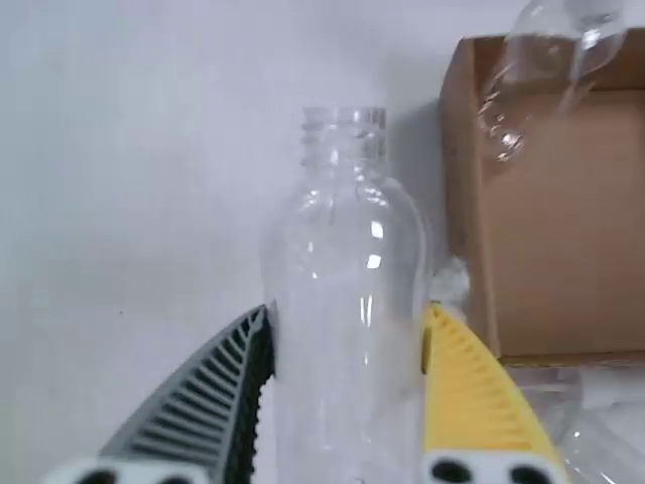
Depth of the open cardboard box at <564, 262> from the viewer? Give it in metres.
0.252 metres

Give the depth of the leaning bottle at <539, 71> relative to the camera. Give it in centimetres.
22.3 centimetres

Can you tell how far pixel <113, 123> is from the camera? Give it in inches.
11.2 inches

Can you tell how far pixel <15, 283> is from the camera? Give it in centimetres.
25.9 centimetres

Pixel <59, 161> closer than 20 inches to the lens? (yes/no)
yes

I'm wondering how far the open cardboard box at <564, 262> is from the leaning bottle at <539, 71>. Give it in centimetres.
10.3 centimetres

